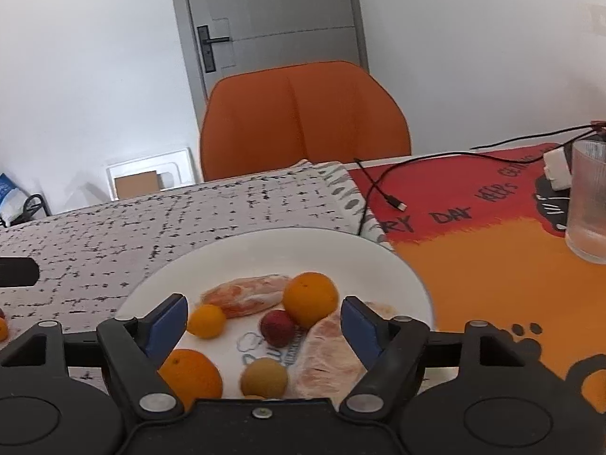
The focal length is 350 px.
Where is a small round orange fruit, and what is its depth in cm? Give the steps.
Pixel: (311, 296)
Endpoints: (287, 312), (332, 282)
Size in the image = √((332 - 287)² + (312 - 282)²) = 54 px
Physical size ≈ 3.5 cm
Depth = focal length · physical size / size in the image = 350 · 3.5 / 54 = 22.7 cm
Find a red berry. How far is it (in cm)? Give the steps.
Pixel: (277, 326)
Endpoints: (264, 315), (290, 341)
Size in the image = √((290 - 264)² + (341 - 315)²) = 37 px
Physical size ≈ 2.4 cm
Depth = focal length · physical size / size in the image = 350 · 2.4 / 37 = 22.7 cm
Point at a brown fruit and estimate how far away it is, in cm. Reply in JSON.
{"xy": [266, 379], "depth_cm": 17.4}
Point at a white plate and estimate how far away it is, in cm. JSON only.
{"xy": [361, 268], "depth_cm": 24.7}
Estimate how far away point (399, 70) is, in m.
1.27
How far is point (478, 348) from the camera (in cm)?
7.0
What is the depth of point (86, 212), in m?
0.55
